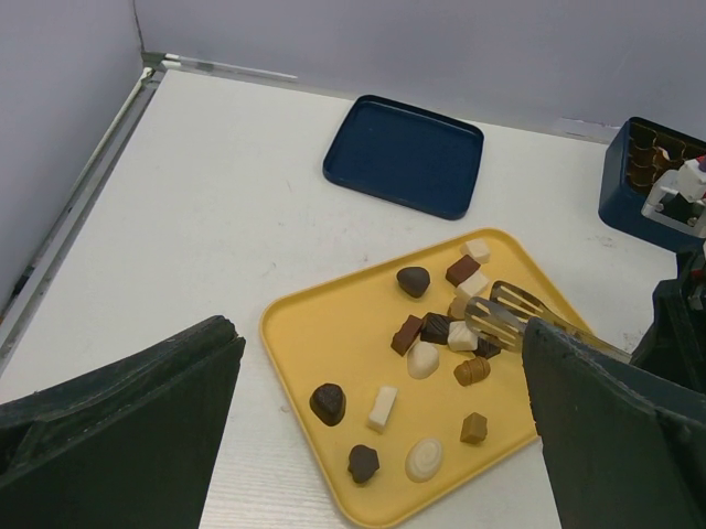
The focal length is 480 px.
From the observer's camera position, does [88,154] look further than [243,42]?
No

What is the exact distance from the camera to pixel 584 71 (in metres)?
0.647

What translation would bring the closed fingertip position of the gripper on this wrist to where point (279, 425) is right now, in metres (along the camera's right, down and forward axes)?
(-0.067, 0.115, 0.251)

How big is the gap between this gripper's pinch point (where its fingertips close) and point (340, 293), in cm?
33.5

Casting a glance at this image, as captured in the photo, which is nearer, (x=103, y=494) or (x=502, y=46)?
(x=103, y=494)

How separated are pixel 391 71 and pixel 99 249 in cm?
44.5

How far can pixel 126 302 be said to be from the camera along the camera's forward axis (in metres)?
0.456

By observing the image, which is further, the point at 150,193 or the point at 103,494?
the point at 150,193

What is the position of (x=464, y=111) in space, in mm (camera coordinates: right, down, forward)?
(171, -231, 713)

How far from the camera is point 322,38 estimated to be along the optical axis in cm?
65.5

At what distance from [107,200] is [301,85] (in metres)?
0.319

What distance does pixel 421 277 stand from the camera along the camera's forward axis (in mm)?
479

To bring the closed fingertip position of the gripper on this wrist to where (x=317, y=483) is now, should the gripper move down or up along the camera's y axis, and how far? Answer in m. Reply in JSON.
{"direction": "down", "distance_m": 0.154}

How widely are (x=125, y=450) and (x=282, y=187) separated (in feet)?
1.608

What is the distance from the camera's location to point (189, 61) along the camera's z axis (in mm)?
696

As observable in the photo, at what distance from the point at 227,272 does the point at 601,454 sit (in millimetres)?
436

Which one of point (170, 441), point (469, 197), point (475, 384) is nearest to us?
point (170, 441)

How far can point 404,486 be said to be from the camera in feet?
1.239

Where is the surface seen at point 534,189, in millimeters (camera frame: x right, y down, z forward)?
(242, -101, 618)

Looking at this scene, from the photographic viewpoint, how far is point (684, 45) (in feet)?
1.976

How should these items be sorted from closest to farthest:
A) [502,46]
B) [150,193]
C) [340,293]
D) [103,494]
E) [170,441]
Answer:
1. [103,494]
2. [170,441]
3. [340,293]
4. [150,193]
5. [502,46]

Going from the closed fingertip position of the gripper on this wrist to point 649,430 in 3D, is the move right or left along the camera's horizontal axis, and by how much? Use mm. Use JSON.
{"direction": "right", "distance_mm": 38}

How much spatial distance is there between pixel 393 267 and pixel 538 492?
25.2 centimetres

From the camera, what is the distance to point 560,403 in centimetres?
10.9

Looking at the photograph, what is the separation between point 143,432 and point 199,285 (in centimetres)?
39.1

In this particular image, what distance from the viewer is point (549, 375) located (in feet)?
0.382

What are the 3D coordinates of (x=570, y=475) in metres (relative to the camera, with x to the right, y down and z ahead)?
(0.049, 0.048, 0.103)
